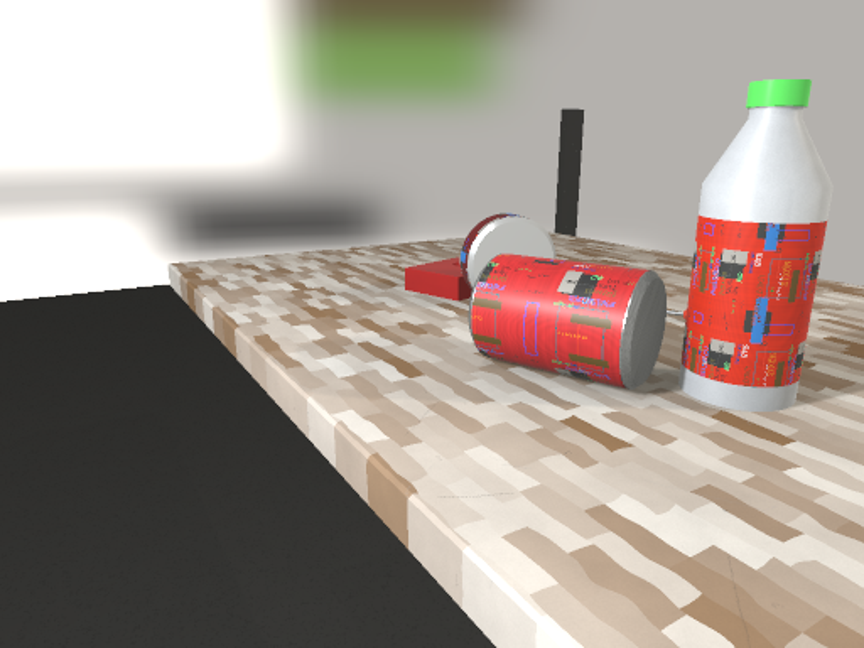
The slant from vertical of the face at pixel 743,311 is 0 deg.
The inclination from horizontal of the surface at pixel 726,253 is 90 deg.
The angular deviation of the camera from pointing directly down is 74 deg.
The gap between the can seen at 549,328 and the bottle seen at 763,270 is 1.4 cm.
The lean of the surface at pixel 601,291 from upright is 48 deg.
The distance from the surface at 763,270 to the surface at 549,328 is 11.9 cm.
